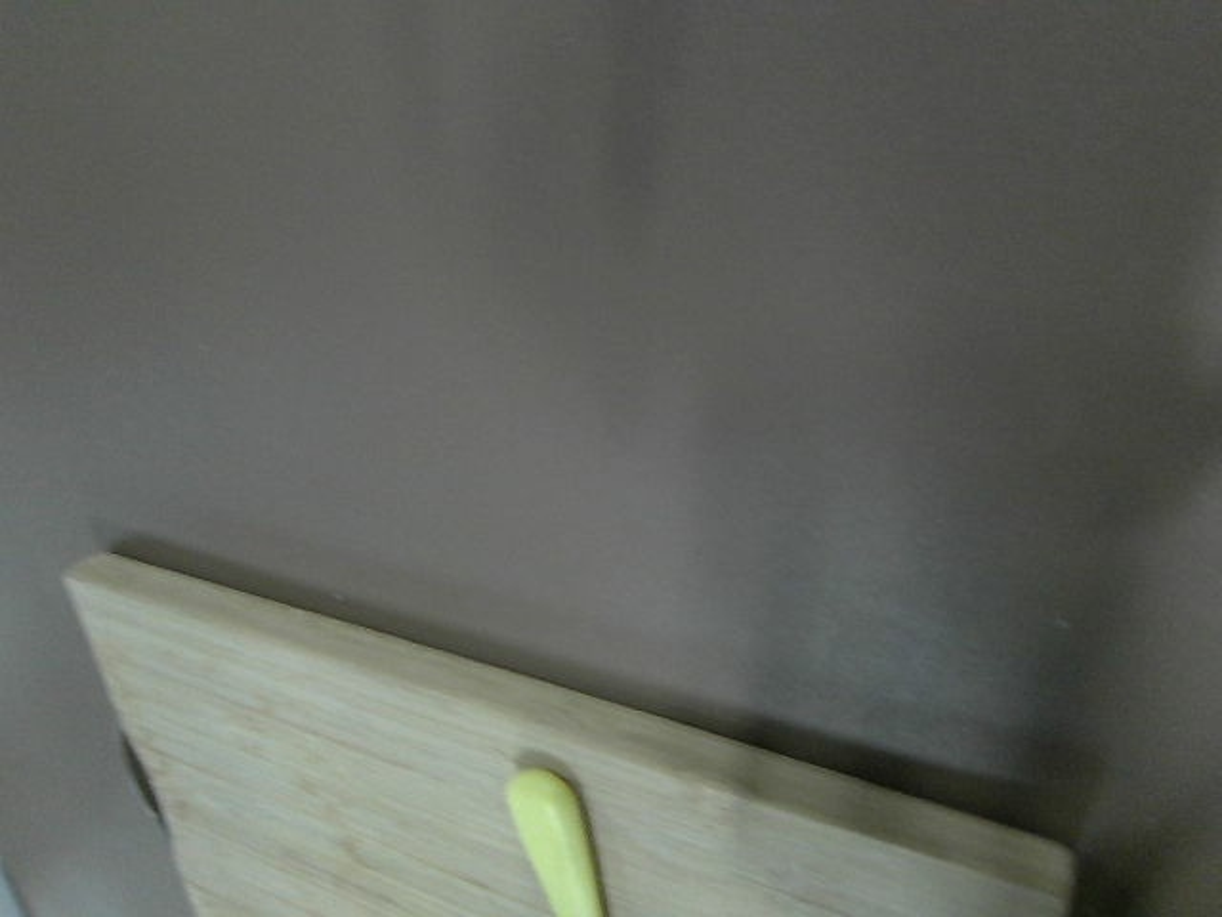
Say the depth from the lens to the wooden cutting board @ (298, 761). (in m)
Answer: 0.309 m
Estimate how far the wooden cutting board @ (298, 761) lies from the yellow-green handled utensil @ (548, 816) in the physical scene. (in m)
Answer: 0.107 m
